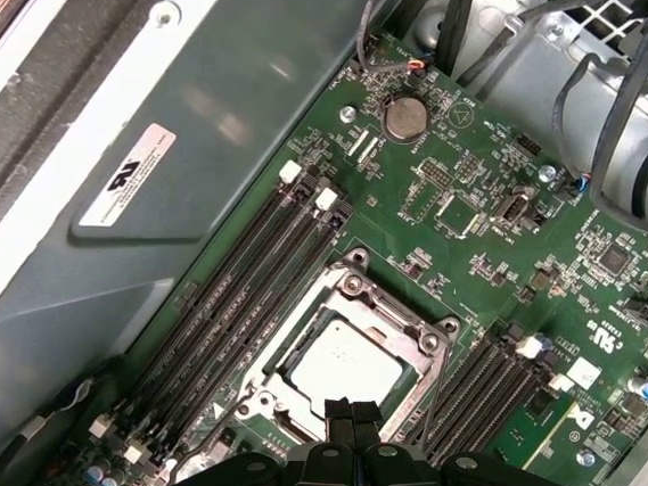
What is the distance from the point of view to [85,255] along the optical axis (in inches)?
4.68

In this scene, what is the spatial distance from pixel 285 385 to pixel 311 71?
14.3 cm

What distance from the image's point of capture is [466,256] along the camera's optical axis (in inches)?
8.61

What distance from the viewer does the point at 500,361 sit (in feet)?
0.700

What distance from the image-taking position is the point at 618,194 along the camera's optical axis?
22.6cm

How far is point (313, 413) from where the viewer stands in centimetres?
21.4

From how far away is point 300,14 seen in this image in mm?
139

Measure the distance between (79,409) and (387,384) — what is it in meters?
0.150

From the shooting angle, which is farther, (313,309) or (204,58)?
(313,309)

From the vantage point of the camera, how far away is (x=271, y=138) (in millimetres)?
206

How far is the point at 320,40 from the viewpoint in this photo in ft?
0.565

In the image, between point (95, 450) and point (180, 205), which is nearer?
point (180, 205)

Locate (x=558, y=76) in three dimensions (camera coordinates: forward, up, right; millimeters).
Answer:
(230, 86, 121)

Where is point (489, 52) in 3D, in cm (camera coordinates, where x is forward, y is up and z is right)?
(23.1, 9.8, 8.5)

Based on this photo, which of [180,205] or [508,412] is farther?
[508,412]

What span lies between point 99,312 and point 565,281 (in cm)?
20.8

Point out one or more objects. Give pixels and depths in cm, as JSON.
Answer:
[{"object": "cpu cover", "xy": [404, 331], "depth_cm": 21.4}]

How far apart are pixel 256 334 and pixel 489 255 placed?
0.119 m
